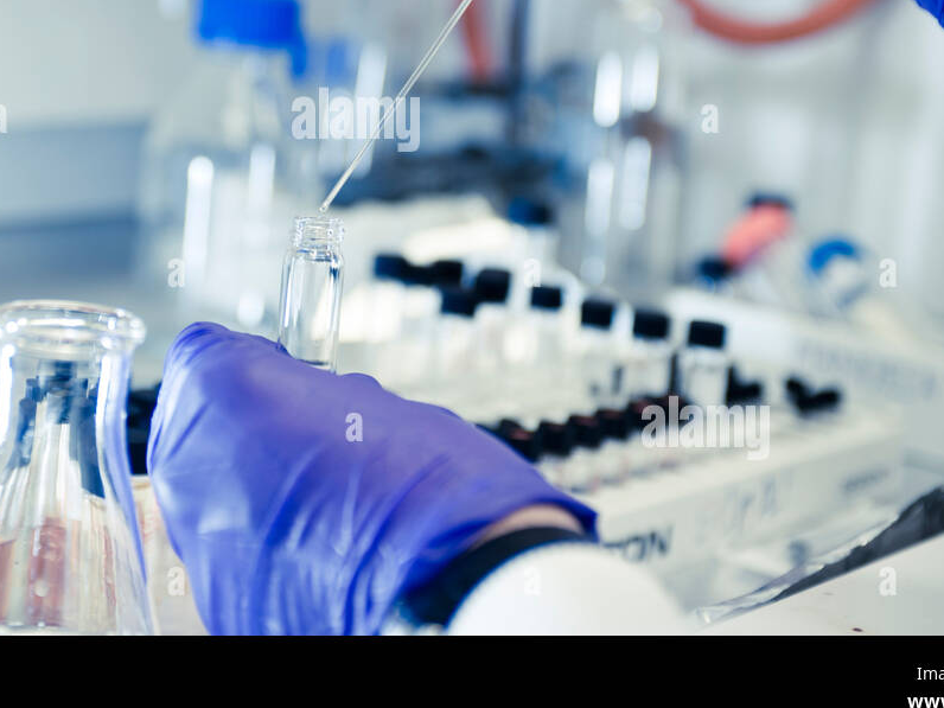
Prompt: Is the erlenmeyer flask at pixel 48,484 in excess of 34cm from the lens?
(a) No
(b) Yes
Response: b

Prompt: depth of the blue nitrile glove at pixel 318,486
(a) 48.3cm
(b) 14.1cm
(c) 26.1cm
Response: a

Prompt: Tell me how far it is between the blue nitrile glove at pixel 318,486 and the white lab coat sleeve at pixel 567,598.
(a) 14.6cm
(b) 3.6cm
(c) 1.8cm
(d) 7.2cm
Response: d

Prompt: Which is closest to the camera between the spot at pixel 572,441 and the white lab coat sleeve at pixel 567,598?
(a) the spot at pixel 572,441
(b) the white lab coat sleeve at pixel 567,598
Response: b

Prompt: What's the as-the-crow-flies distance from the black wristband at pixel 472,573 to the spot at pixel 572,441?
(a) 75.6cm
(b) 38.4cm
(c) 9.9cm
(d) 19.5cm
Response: d

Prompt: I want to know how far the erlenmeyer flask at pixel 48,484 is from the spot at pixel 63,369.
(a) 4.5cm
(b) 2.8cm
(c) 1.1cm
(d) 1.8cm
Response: b

